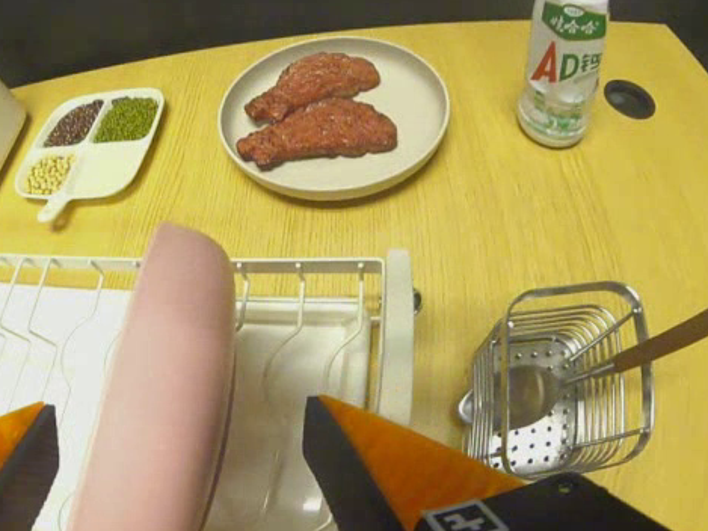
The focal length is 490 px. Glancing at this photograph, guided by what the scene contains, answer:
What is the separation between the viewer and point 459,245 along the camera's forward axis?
33.5cm

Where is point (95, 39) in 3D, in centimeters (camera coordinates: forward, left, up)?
(49.5, 30.4, 32.6)

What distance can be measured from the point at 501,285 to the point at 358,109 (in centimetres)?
20.5

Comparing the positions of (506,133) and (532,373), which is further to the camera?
(506,133)

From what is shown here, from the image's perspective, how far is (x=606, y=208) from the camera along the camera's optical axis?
33.7 centimetres

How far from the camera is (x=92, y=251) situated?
0.365 metres

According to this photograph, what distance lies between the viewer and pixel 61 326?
321mm

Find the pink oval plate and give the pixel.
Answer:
[151, 421]

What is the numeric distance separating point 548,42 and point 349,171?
0.190m

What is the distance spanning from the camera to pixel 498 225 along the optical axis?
1.116 feet

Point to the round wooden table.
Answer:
(655, 183)

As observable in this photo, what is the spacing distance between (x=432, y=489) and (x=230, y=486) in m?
0.190

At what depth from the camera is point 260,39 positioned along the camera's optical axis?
522mm

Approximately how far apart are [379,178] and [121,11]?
1.339 ft

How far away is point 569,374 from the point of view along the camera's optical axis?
26.8 cm

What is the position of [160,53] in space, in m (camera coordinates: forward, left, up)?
(0.527, 0.225, 0.304)

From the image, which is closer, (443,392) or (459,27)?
(443,392)

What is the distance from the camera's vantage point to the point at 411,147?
381mm

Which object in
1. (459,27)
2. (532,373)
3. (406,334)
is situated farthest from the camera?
(459,27)

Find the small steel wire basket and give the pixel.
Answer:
(566, 377)

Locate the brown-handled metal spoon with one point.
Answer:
(625, 355)
